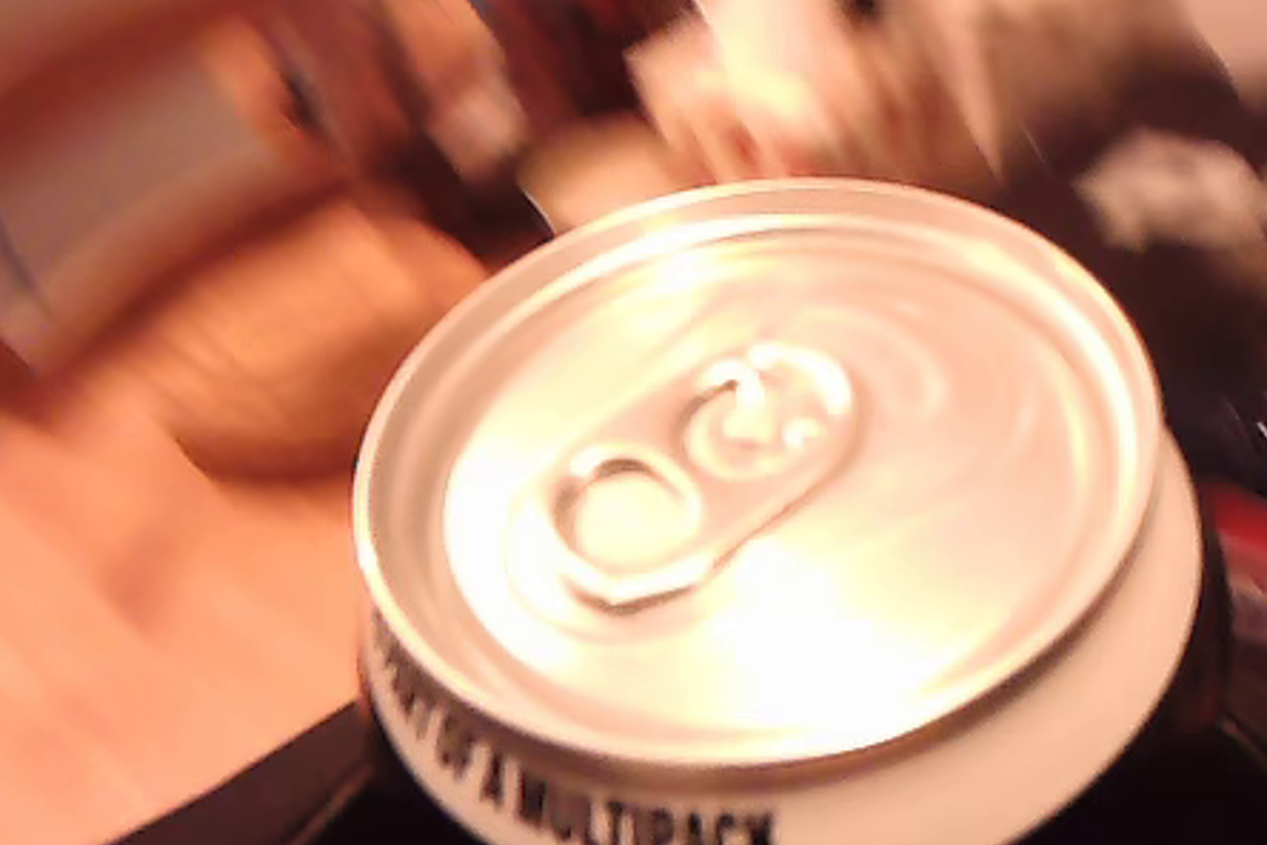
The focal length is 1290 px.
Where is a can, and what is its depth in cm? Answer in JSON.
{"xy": [791, 663], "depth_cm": 6.9}
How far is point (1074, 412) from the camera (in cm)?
8.2
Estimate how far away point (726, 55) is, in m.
0.67
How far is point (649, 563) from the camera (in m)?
0.07
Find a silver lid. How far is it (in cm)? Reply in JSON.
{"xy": [771, 463], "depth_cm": 7.9}
